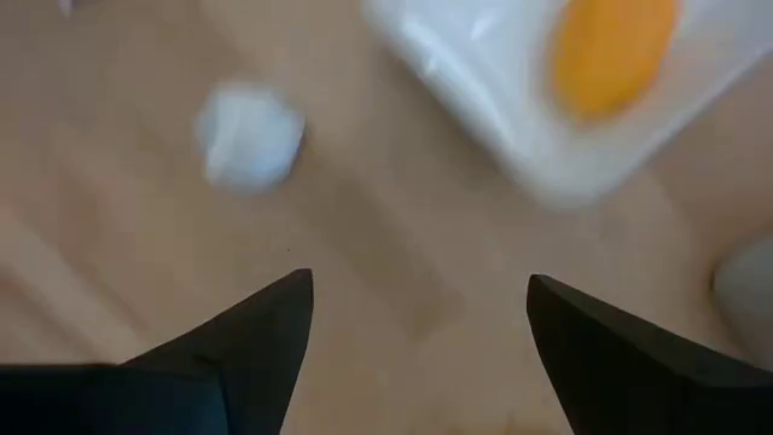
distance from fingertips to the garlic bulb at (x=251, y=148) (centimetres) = 14.6
